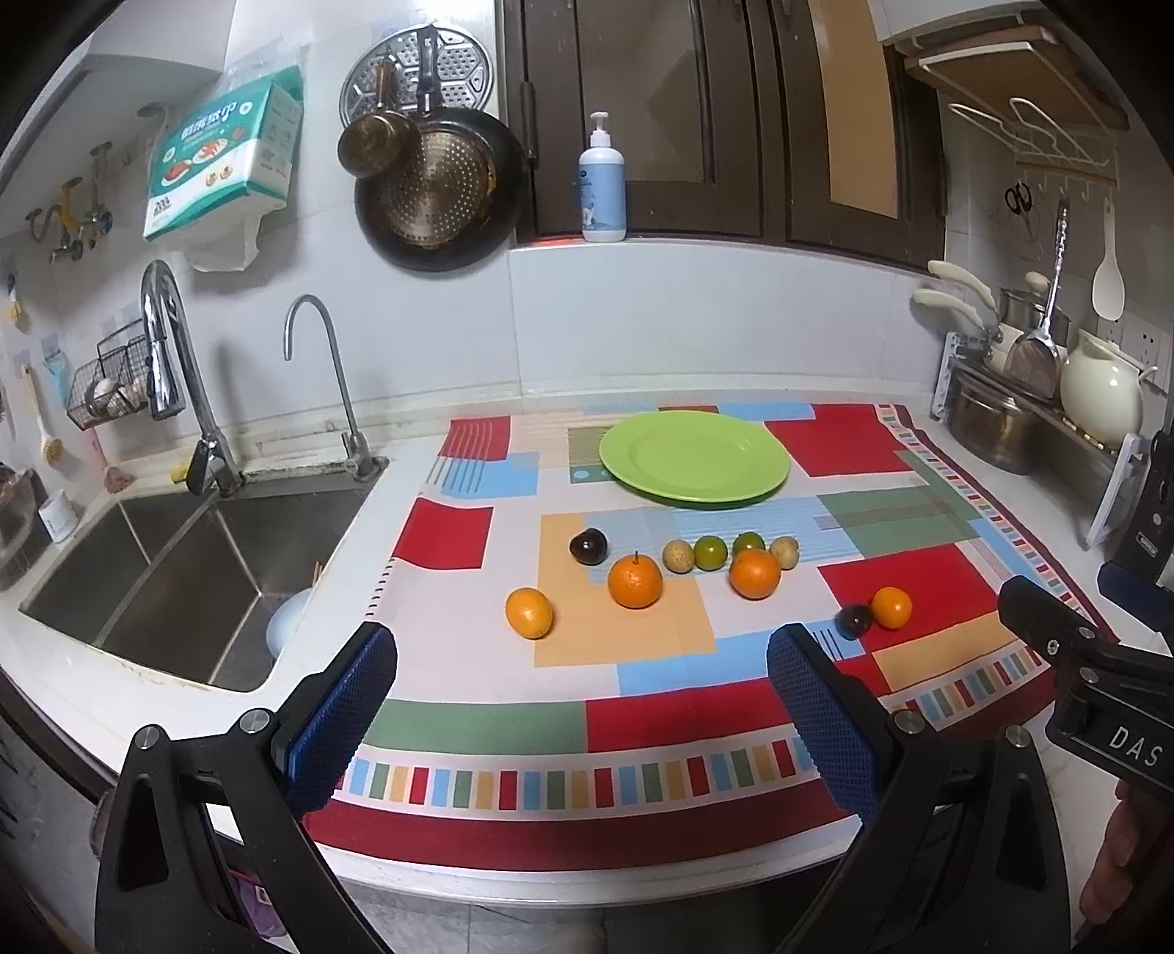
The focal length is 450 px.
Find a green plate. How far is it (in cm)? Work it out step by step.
Location: (674, 455)
Edge pixels: (599, 448), (789, 465)
Apparent span = sqrt((789 - 599)**2 + (465 - 448)**2) = 191 px
True span ~ 21.8 cm
Distance from the camera = focal length * true span / apparent span = 450 * 21.8 / 191 = 51.4 cm
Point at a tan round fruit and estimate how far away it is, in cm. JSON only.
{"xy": [679, 555], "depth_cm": 35.1}
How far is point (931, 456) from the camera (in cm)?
51.1
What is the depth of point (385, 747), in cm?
23.1
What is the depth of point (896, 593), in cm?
27.8
